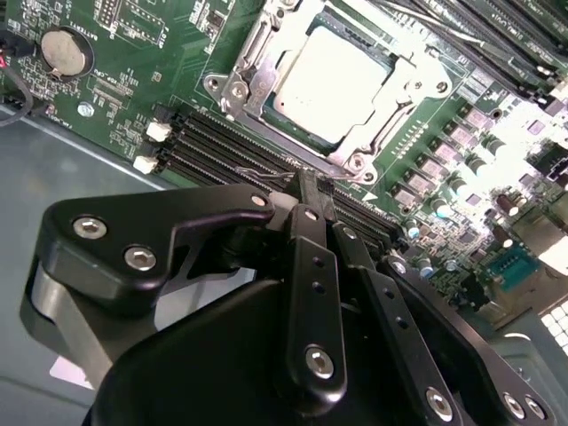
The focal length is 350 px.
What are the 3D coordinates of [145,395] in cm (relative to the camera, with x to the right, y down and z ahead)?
(-2.1, 2.8, 5.3)

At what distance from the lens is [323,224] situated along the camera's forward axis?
0.119 metres

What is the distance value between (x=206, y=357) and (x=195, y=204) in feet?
0.143

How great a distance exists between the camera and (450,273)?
0.226 metres

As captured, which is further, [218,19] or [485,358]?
[218,19]

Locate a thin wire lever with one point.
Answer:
(267, 175)

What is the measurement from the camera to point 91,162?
0.601 ft

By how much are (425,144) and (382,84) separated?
0.138 feet

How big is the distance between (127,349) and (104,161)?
15.0 centimetres

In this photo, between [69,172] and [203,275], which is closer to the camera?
[203,275]

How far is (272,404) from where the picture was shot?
0.060 m

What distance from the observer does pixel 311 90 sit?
16.3 centimetres

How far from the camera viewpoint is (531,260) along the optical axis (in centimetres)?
20.6

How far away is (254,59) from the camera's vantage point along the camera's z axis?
0.159m

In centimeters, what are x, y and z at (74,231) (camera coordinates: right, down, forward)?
(-4.2, 0.4, 6.9)

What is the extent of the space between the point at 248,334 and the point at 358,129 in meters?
0.127

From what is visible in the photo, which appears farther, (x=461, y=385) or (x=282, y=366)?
(x=461, y=385)

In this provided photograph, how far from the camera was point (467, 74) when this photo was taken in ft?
0.533
